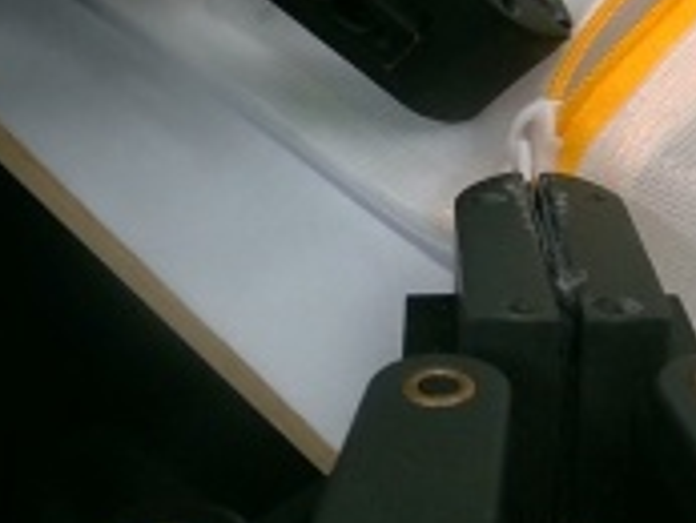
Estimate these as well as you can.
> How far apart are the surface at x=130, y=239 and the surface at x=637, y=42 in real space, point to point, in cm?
I'd say 8.6 cm.
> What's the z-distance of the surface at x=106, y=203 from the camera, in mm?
148 mm or so.
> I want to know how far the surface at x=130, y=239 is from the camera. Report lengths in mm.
Around 144 mm.
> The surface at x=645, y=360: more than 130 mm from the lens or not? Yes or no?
No
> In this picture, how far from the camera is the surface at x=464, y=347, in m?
Looks like 0.079 m.
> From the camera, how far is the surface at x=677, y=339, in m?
Its depth is about 0.078 m.
